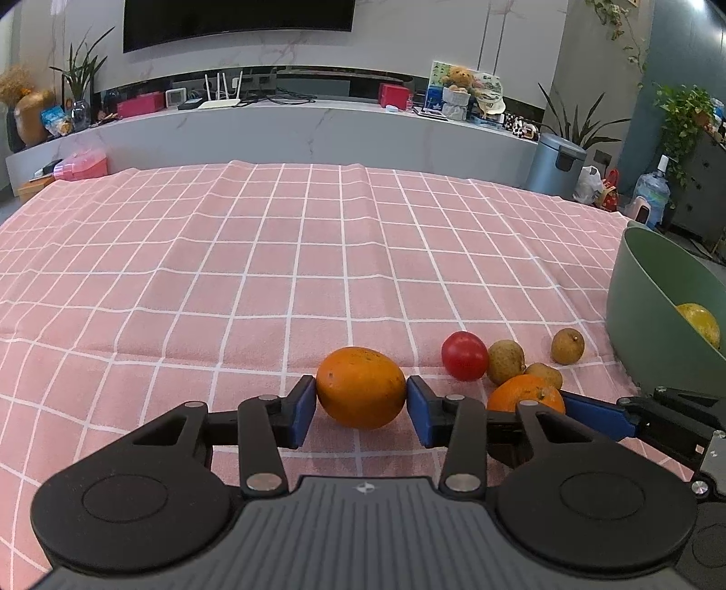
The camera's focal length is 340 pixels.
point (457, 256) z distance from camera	30 cm
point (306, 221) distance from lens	32 cm
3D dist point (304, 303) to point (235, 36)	178 cm
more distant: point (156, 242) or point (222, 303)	point (156, 242)
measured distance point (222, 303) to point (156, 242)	12 cm
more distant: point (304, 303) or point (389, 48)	point (389, 48)
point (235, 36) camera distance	122 cm
